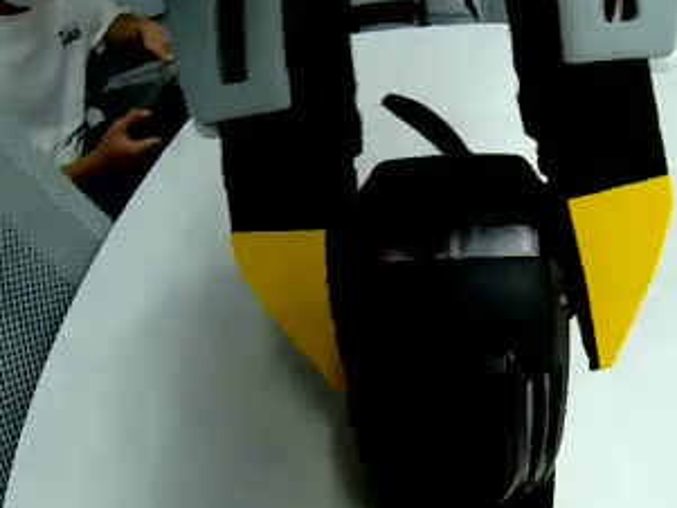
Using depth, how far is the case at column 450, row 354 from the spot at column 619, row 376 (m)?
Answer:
0.092 metres
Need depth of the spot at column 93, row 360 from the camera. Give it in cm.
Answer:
19.7 centimetres
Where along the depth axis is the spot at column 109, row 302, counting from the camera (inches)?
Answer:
8.6 inches
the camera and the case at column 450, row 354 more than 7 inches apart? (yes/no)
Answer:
no
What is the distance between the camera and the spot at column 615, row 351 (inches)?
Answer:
3.5 inches
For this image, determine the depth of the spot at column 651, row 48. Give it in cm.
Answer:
6.4 centimetres
